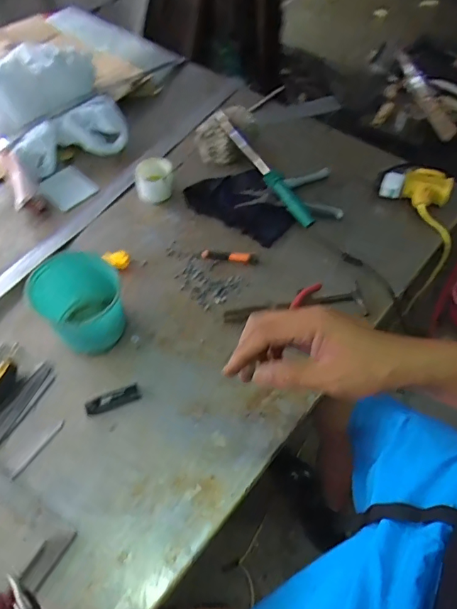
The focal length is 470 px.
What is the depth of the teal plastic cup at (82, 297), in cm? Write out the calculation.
Opposite edges: (75, 251), (75, 351)
Actual span: about 15.0 cm
Span in pixels = 351 - 251 = 100 px
Depth = focal length * actual span / span in pixels = 470 * 15.0 / 100 = 70.5 cm
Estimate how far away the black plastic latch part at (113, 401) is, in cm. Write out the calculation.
Opposite edges: (85, 410), (139, 389)
Actual span: about 8.3 cm
Span in pixels = sqrt((139 - 85)^2 + (410 - 389)^2) = 58 px
Depth = focal length * actual span / span in pixels = 470 * 8.3 / 58 = 67.3 cm
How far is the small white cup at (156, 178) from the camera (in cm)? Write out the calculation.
Opposite edges: (154, 157), (154, 204)
Actual span: about 8.7 cm
Span in pixels = 204 - 157 = 47 px
Depth = focal length * actual span / span in pixels = 470 * 8.7 / 47 = 87.0 cm
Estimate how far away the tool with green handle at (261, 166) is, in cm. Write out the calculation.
Opposite edges: (217, 112), (311, 225)
Actual span: about 27.2 cm
Span in pixels = sqrt((311 - 217)^2 + (225 - 112)^2) = 147 px
Depth = focal length * actual span / span in pixels = 470 * 27.2 / 147 = 87.0 cm
